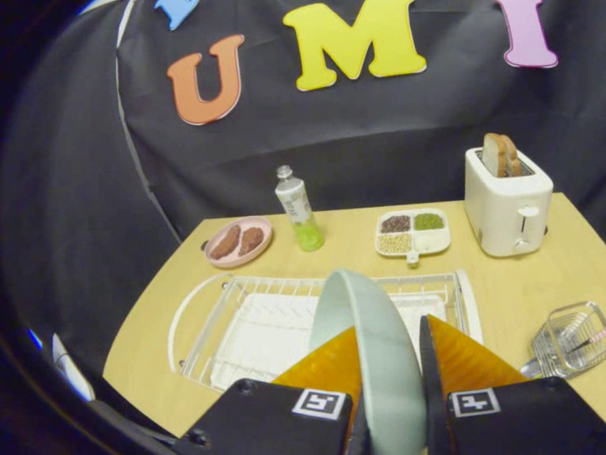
When the point at (347, 403) and the point at (237, 325) are compared by distance to the camera, the closer is the point at (347, 403).
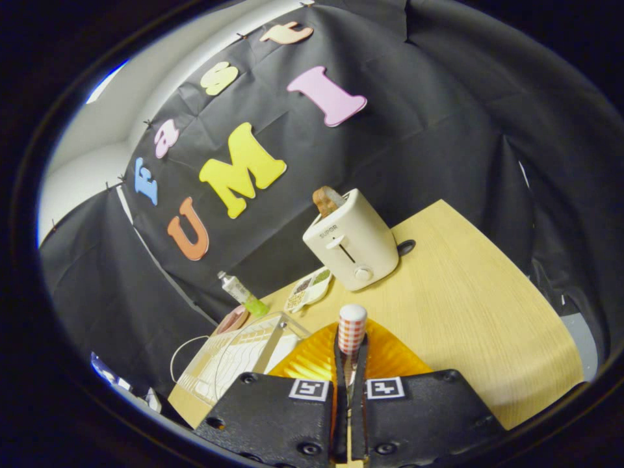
When the patterned card at pixel (308, 290) and the wooden table at pixel (481, 312) are compared by distance to the camera, the closer is the wooden table.
